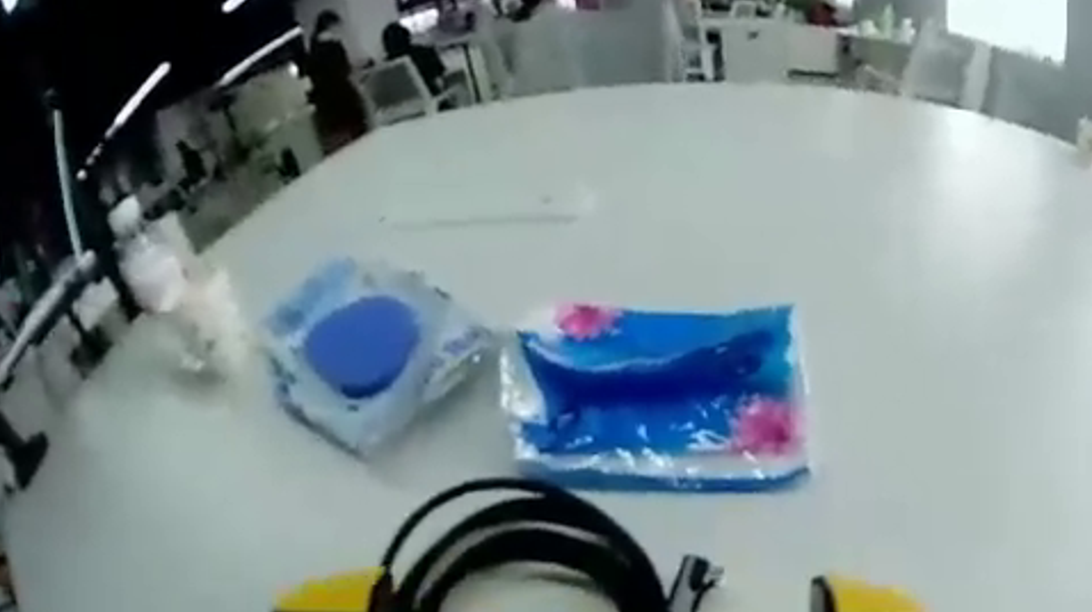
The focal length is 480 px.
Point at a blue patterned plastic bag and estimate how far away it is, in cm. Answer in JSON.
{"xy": [661, 396], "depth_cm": 21.6}
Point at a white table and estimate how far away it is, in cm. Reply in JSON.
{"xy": [985, 343], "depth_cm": 21.8}
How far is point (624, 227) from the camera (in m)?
0.366
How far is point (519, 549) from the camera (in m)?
0.174
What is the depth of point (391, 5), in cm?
399.8
